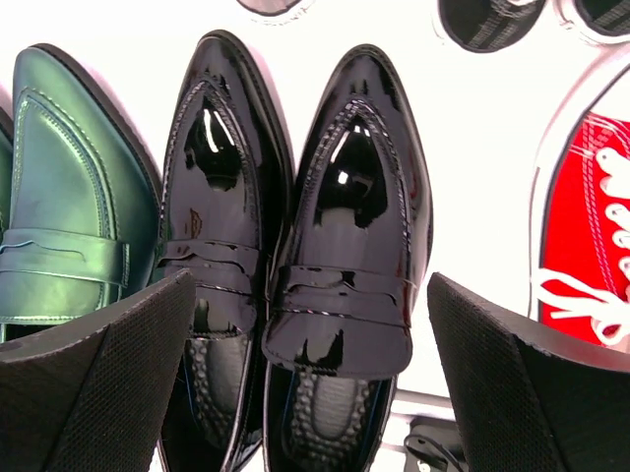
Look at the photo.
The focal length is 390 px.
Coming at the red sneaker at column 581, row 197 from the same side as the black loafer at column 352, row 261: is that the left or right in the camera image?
left
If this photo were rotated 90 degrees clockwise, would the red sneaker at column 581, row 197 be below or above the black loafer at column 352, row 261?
below
